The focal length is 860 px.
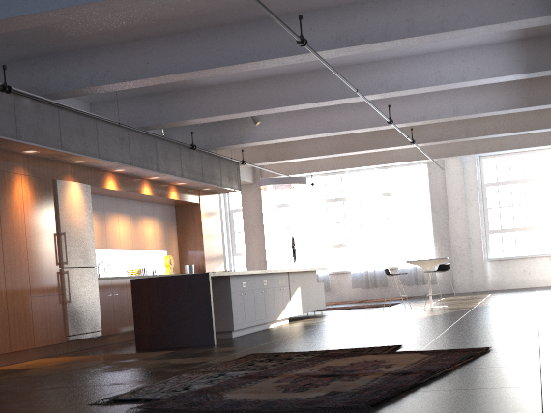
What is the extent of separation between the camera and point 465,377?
234 inches

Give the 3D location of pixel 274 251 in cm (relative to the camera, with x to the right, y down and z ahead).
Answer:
(-4, 135, 2528)

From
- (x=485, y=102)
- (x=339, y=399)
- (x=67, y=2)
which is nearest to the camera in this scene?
(x=339, y=399)

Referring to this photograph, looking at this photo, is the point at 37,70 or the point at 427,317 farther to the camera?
the point at 427,317

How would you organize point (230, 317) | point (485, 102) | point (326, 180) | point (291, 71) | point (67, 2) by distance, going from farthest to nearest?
point (326, 180) > point (485, 102) > point (291, 71) > point (230, 317) > point (67, 2)

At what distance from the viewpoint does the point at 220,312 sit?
40.6 ft

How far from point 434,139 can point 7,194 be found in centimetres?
1032

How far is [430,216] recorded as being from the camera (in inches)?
952

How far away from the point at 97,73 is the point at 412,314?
6737 mm

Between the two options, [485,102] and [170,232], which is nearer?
[485,102]

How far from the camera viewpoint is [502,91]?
15.4 metres

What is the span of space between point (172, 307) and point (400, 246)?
13.7 m

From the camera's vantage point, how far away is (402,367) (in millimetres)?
6644

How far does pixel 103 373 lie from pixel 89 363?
1536 millimetres

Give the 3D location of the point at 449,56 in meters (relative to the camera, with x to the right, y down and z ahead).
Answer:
(2.58, -2.20, 12.83)

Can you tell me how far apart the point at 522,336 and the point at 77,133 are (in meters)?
6.54

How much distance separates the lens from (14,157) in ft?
36.8

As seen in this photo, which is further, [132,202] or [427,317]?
[132,202]

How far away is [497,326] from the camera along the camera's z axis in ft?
34.2

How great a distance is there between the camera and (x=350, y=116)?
1621 centimetres

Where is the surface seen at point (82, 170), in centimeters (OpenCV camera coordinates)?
(-288, -52, 1290)

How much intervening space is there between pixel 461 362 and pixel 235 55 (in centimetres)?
537

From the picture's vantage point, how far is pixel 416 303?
19240 mm
